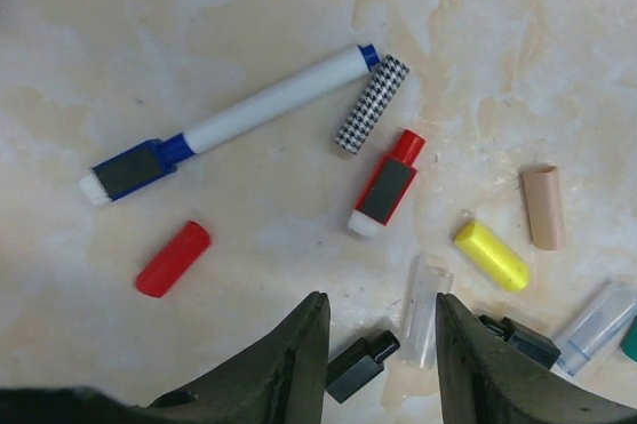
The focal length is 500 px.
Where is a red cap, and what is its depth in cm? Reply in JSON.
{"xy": [174, 260], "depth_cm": 17.9}
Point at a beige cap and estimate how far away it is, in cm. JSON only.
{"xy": [543, 207], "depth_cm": 18.2}
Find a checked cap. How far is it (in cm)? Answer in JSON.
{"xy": [369, 104], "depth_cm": 17.0}
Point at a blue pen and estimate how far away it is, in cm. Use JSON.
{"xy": [233, 120], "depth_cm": 16.8}
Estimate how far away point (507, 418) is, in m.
0.067
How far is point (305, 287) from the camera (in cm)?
19.3
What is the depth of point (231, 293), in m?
0.192
